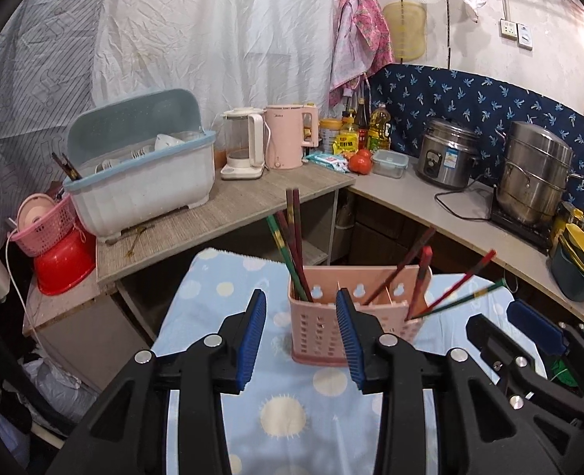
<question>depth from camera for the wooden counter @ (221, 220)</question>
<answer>56.6 cm</answer>
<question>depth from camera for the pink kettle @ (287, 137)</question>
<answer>79.7 cm</answer>
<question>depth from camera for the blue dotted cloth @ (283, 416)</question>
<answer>26.2 cm</answer>
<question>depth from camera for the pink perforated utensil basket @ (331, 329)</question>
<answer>27.8 cm</answer>
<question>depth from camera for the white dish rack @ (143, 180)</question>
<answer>46.1 cm</answer>
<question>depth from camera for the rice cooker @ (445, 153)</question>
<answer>74.4 cm</answer>
